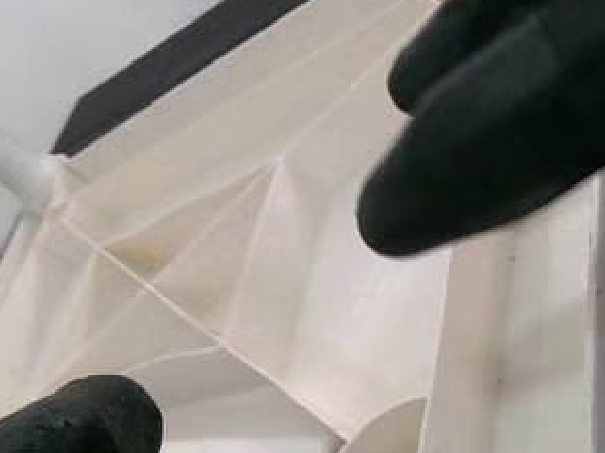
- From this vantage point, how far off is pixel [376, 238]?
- 6 inches
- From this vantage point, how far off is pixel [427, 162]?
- 5 inches
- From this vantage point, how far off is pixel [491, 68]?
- 5 inches
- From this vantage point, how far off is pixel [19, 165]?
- 24 inches
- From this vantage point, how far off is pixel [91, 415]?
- 3 inches
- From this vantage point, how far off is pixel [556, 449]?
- 7 inches
